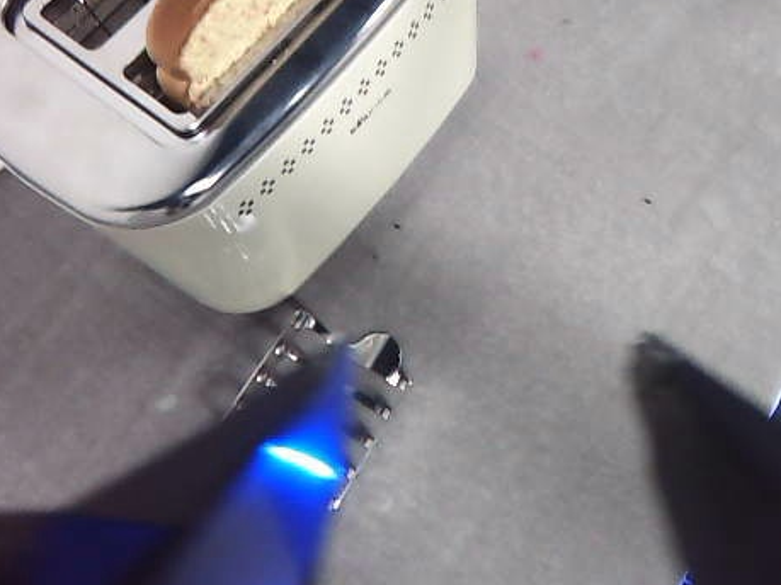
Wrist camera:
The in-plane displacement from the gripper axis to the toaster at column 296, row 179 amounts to 95 millimetres left and 47 millimetres down.
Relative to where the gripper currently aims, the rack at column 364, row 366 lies 78 millimetres left and 182 millimetres down.
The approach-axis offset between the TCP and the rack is 287 millimetres.
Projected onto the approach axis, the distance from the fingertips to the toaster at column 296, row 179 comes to 239 millimetres.
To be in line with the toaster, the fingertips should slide 95 millimetres left.
